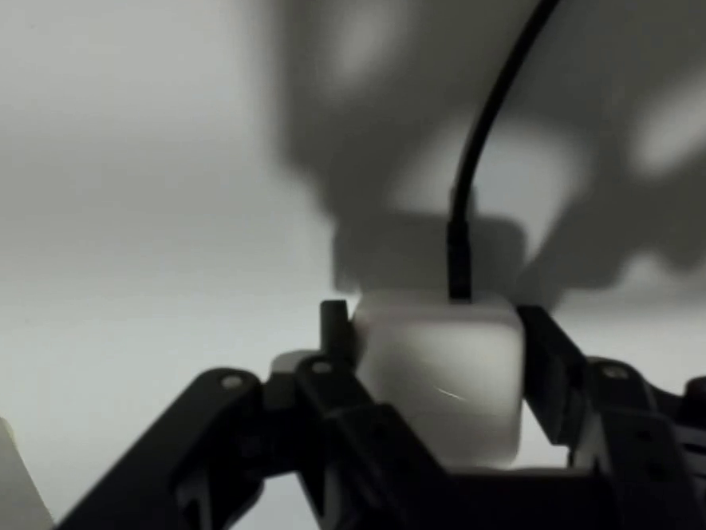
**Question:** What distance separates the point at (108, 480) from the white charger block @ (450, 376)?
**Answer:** approx. 3.5 inches

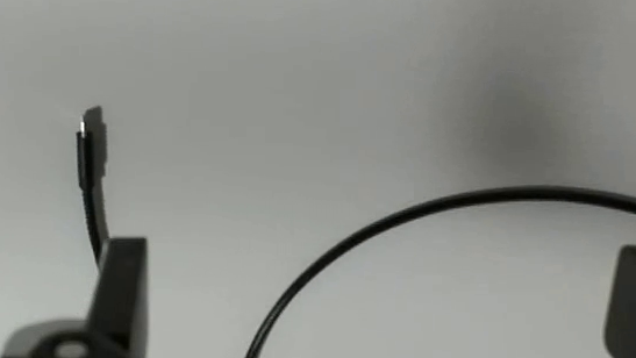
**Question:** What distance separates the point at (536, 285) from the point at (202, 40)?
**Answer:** approx. 5.9 inches

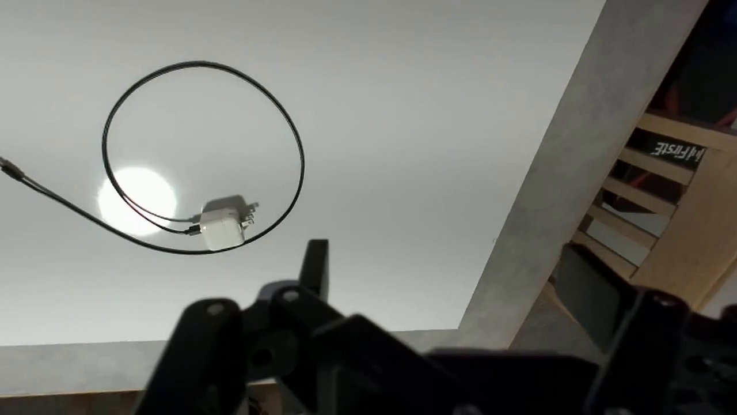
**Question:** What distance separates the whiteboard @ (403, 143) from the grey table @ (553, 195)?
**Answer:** approx. 11.3 inches

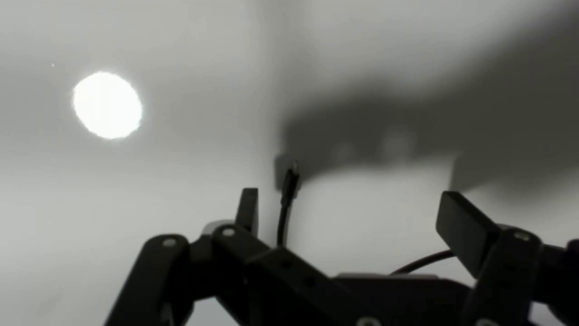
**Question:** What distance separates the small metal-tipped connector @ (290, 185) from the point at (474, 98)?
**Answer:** approx. 3.9 inches

